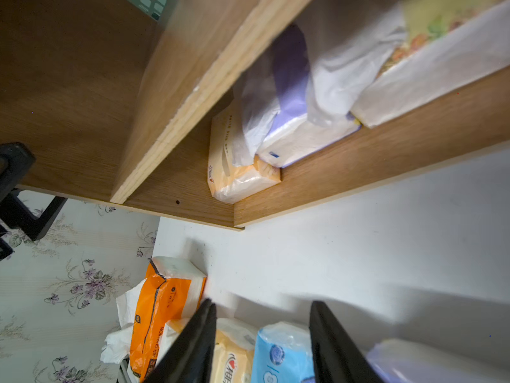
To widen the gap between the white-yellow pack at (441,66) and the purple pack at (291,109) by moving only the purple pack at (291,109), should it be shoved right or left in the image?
left

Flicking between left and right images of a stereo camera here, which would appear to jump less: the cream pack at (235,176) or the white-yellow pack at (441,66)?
the cream pack

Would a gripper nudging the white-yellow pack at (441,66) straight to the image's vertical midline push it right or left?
left

